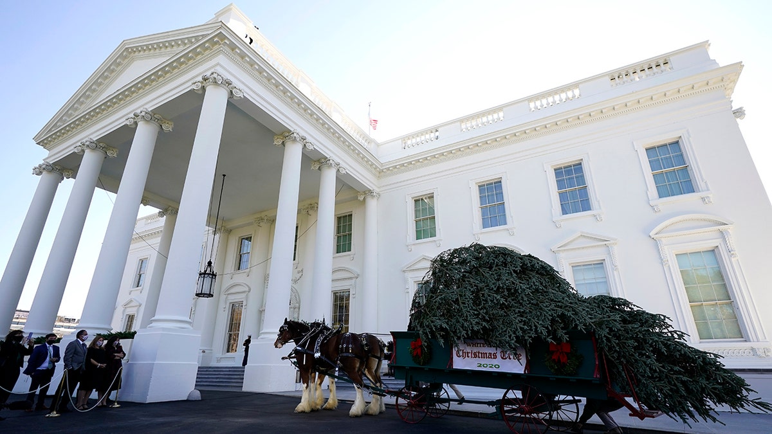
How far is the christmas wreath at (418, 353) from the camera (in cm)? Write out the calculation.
Opposite edges: (420, 337), (420, 365)
Actual size ≈ 37.9 cm
Size in pixels = 365 - 337 = 28 px
Focal length ≈ 360 px
Depth = focal length × actual size / size in pixels = 360 × 37.9 / 28 = 487.3 cm
